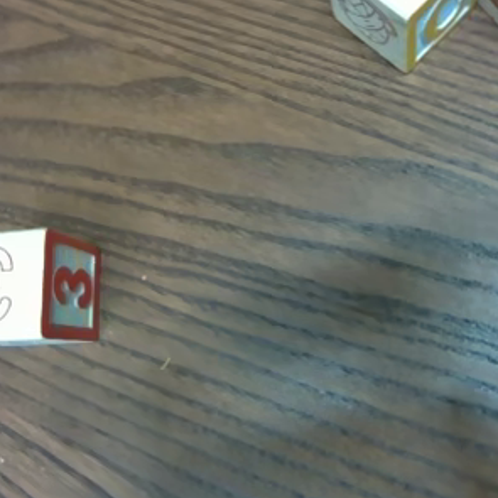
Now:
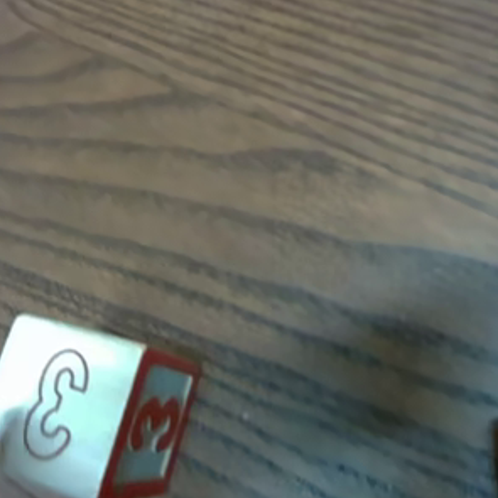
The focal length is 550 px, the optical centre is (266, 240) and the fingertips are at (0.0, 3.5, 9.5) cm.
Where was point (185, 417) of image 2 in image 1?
[97, 282]
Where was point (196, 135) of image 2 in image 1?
[91, 72]
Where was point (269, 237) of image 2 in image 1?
[152, 146]
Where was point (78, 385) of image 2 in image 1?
[7, 268]
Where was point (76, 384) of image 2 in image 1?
[5, 268]
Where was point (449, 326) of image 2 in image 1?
[282, 197]
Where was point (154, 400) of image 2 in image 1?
[65, 269]
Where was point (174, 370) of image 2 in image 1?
[76, 247]
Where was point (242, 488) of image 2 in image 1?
[145, 327]
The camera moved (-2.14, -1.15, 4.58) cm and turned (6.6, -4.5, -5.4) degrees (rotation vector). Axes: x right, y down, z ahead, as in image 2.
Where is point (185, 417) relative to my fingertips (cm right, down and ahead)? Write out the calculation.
Match in image 1: (97, 282)
Lens distortion: small
Corrected for the turn = (97, 282) rotated by (-6.6, 4.5, 5.4) degrees = (135, 331)
Shift in y = 331 - 417 = -86 px
Pixels from centre = 331 - 240 = 91 px
Depth = (focal length × move down - pixels from centre × move ahead) / shift = (550 × (-1.15) - 91 × 4.58) / (-86) = (-632.5 - 416.78) / (-86) = -1049.28 / (-86) = 12.2 cm
Right of the camera = (x - centre x) × depth / focal length = (185 - 266) × 12.2 / 550 = -1.8 cm
Down from the camera = (y - centre y) × depth / focal length = (417 - 240) × 12.2 / 550 = 3.9 cm
Offset = (right, down, depth) - fingertips = (-1.8, 3.9, 12.2) - (0.0, 3.5, 9.5) = (-1.8, 0.4, 2.7) cm
Between the fingers? no
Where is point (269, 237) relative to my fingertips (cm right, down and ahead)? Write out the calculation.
Match in image 1: (152, 146)
Lens distortion: small
Corrected for the turn = (152, 146) rotated by (-6.6, 4.5, 5.4) degrees = (204, 203)
Shift in x = 204 - 269 = -65 px
Pixels from centre = 204 - 266 = -62 px
Depth = (focal length × move right - pixels from centre × move ahead) / shift = (550 × (-2.14) - (-62) × 4.58) / (-65) = (-1177 - (-283.96)) / (-65) = -893.04 / (-65) = 13.7 cm
Right of the camera = (x - centre x) × depth / focal length = (269 - 266) × 13.7 / 550 = 0.1 cm
Down from the camera = (y - centre y) × depth / focal length = (237 - 240) × 13.7 / 550 = -0.1 cm
Offset = (right, down, depth) - fingertips = (0.1, -0.1, 13.7) - (0.0, 3.5, 9.5) = (0.1, -3.6, 4.2) cm
Between the fingers? no
